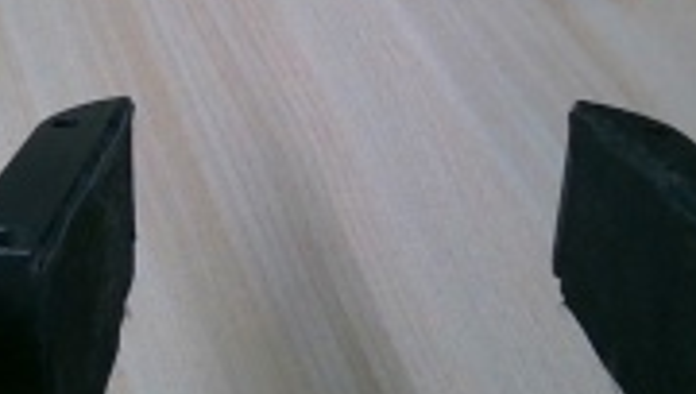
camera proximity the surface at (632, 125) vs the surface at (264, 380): the surface at (632, 125)
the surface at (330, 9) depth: 0.19 m
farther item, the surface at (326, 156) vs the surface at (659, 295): the surface at (326, 156)
